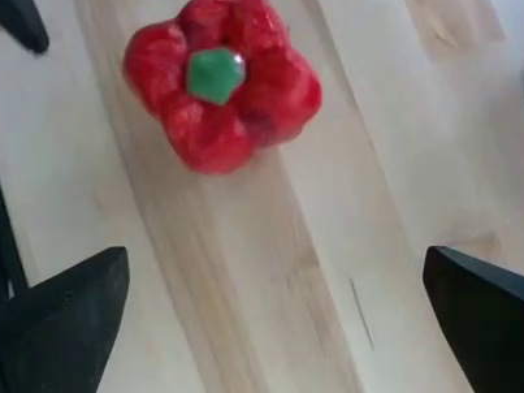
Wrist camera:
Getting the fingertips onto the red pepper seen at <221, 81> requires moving 2 cm to the left, 4 cm up and 6 cm forward.
